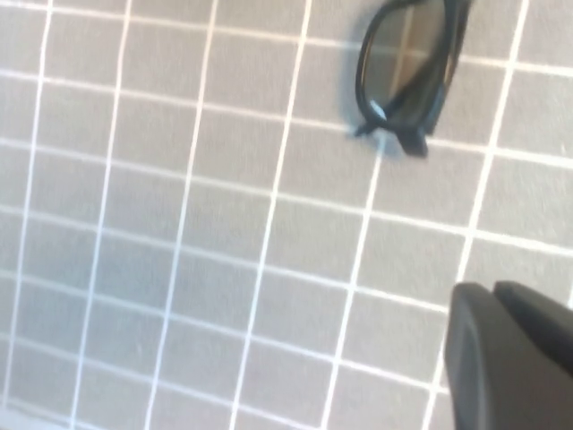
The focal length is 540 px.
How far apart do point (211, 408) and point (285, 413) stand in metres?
0.042

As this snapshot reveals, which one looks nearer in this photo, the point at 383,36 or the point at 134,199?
the point at 383,36

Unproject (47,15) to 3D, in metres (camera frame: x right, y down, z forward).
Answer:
(-0.131, -0.117, 0.304)

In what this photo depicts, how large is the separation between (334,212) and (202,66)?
0.339 feet

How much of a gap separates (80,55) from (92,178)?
0.067 m

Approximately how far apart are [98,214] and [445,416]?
0.214m

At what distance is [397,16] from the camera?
0.252 m

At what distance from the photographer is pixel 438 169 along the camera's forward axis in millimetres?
257

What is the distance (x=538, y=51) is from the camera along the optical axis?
241 millimetres

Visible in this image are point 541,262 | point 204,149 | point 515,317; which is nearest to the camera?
point 515,317

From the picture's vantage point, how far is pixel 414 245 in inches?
10.37

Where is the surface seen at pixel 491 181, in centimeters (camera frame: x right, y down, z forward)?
(9.5, -2.1, 25.2)

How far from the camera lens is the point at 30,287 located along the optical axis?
32.4 centimetres

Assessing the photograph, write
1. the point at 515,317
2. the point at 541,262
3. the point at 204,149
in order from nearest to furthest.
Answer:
the point at 515,317, the point at 541,262, the point at 204,149

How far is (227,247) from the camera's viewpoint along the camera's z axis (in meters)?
0.290

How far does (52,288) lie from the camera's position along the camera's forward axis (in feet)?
1.051

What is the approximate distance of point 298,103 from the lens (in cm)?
27.3

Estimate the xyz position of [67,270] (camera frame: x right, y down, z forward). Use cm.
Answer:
(-12.6, 2.5, 31.7)

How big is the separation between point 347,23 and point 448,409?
193 mm

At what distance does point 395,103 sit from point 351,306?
102 mm

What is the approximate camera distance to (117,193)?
0.999 feet

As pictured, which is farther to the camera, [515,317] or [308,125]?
[308,125]

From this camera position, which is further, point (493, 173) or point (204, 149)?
point (204, 149)
